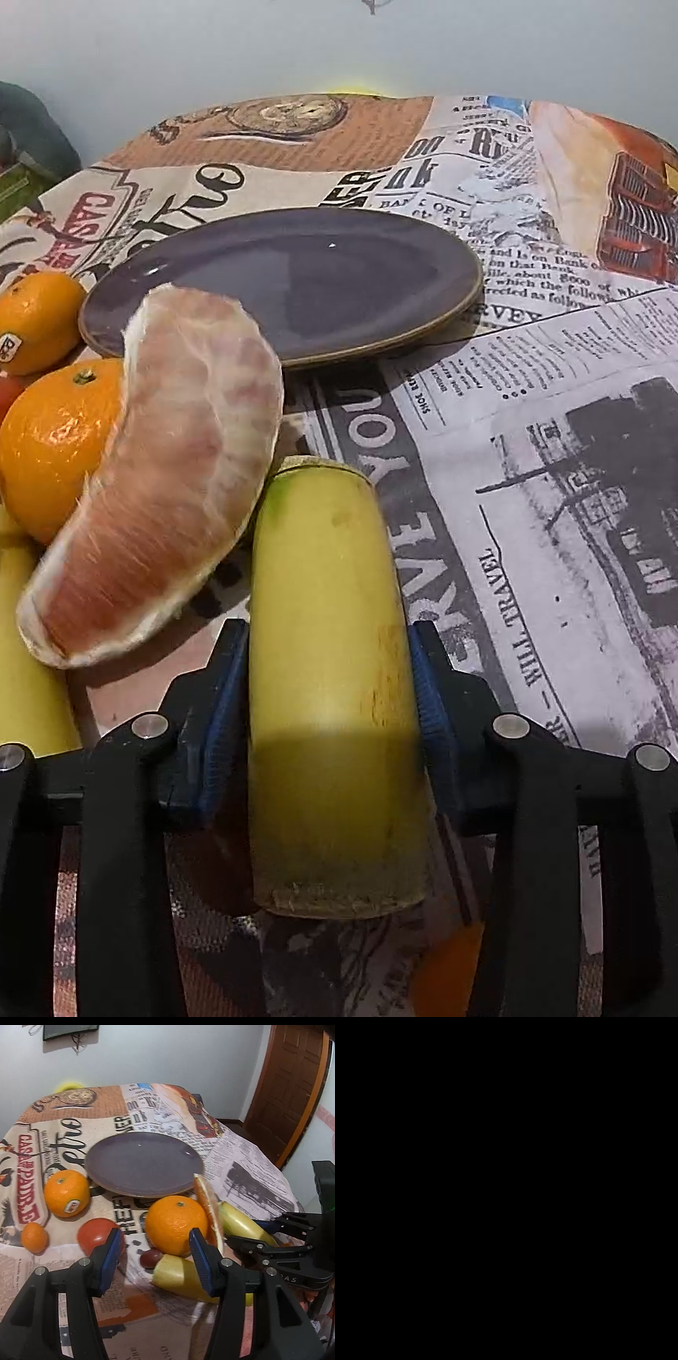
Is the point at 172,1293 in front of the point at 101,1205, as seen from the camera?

Yes.

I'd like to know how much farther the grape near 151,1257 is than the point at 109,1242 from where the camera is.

Around 54 mm.

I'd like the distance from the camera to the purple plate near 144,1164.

Around 264 mm.

